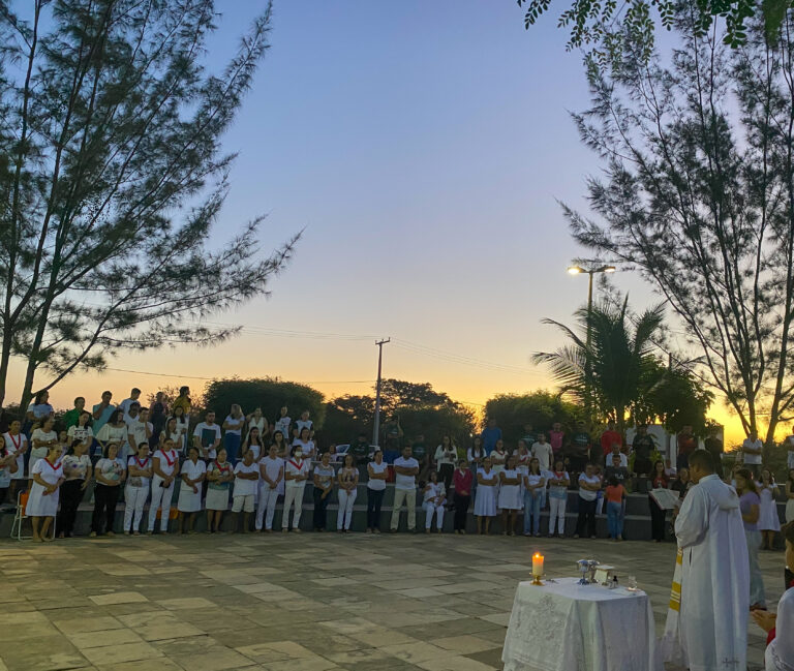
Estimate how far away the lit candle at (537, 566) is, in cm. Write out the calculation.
Edge pixels: (538, 552), (538, 577)
True size ≈ 17.9 cm
Size in pixels = 577 − 552 = 25 px
Focal length ≈ 700 px
Depth = focal length × true size / size in pixels = 700 × 17.9 / 25 = 501.2 cm
